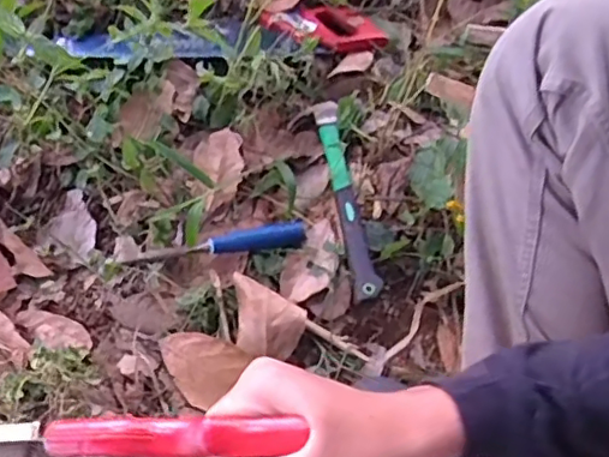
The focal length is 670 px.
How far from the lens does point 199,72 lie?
820 millimetres

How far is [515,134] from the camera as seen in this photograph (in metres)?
0.486

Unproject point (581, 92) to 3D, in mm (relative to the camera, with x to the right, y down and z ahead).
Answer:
(170, -84, 445)

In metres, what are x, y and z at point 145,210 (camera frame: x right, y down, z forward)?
(-0.180, -0.020, 0.744)

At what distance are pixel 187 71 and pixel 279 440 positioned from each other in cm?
59.5

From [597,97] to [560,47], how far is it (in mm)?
39

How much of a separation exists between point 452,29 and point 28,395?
666mm

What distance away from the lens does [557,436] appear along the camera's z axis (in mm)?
355

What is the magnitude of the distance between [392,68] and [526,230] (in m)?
0.430

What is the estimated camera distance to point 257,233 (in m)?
0.737

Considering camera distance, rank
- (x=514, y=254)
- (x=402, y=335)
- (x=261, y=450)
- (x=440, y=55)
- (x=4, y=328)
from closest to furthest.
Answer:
(x=261, y=450), (x=514, y=254), (x=4, y=328), (x=402, y=335), (x=440, y=55)

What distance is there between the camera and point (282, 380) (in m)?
0.339

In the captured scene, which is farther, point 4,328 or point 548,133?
point 4,328

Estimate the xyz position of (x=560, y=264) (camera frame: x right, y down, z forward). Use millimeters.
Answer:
(174, 25, 491)

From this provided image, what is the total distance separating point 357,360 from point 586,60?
1.255ft

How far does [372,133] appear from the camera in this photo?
81.7cm

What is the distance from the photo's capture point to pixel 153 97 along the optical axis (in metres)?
0.797

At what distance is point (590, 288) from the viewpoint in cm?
48.3

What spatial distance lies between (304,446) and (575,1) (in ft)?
1.084

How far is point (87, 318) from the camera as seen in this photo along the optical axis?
2.350ft

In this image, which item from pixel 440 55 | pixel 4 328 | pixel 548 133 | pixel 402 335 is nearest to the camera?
pixel 548 133

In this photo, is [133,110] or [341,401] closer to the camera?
[341,401]

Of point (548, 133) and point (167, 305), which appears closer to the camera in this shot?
point (548, 133)
